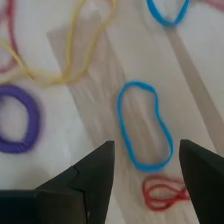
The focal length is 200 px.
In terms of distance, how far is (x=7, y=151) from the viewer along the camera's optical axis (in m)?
0.17

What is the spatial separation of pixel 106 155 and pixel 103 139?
0.08 metres

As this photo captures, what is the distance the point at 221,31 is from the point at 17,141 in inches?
7.44

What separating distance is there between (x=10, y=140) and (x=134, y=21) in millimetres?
140

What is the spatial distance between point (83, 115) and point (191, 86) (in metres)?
0.09

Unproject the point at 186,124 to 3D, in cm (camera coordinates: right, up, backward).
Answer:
(6.1, -1.0, -15.8)

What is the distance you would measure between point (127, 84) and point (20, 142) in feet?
0.32

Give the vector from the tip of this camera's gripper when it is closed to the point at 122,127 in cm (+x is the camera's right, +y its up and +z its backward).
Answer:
(-1.2, 0.8, -5.4)

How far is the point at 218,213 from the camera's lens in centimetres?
6.6

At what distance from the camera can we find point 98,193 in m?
0.07

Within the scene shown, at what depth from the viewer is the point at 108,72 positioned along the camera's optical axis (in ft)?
0.54

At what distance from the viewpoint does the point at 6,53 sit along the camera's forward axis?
0.17m

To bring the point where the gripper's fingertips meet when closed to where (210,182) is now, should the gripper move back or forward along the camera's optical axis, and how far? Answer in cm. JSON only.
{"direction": "back", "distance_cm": 3.7}

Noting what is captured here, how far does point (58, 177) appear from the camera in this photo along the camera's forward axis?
0.07m

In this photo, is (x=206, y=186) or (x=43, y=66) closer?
(x=206, y=186)

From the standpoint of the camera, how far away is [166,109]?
159 millimetres

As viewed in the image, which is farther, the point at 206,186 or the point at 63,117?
the point at 63,117

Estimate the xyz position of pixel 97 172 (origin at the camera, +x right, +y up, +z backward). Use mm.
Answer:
(-5, -21, -70)

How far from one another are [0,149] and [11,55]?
7.6 centimetres

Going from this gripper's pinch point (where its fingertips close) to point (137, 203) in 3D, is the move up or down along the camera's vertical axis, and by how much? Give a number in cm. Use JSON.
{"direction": "down", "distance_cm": 5.4}

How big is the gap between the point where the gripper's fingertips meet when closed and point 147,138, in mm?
53

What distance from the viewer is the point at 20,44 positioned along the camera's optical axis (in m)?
0.17

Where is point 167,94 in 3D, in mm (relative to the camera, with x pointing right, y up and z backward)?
(45, 14, -160)

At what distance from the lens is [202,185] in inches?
3.04
